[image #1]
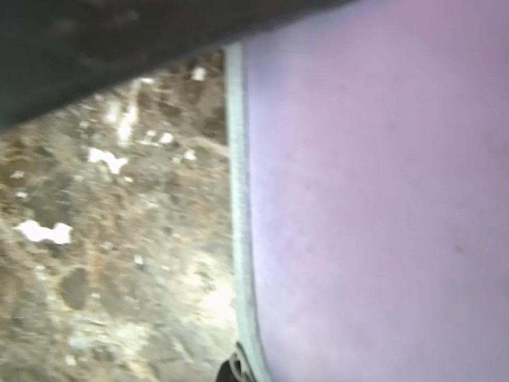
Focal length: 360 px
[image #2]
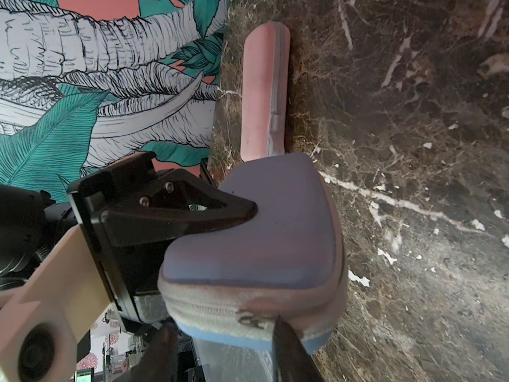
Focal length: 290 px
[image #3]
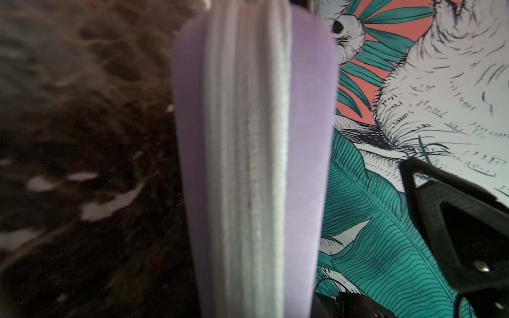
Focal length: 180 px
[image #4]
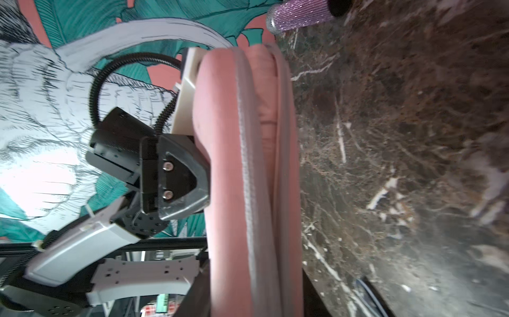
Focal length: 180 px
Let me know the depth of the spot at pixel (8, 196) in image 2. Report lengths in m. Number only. 0.177
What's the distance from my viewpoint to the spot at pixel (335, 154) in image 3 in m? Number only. 0.606
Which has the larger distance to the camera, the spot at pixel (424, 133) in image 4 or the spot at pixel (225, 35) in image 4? spot at pixel (225, 35) in image 4
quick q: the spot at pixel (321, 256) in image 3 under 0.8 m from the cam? yes
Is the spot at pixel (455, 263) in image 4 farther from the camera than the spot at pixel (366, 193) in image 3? no
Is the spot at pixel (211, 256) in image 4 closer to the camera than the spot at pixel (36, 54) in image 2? yes
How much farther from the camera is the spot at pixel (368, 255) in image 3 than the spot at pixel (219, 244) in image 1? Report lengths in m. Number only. 0.453
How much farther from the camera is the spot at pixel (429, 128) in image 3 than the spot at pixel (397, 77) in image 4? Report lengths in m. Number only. 0.337
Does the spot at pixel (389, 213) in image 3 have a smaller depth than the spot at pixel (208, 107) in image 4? no
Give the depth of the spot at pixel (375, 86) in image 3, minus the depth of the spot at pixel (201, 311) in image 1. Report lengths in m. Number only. 0.426
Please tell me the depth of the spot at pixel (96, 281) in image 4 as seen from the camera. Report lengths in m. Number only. 0.330
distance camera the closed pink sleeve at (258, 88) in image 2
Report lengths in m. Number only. 0.367
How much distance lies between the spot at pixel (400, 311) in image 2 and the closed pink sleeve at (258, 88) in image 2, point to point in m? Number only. 0.268
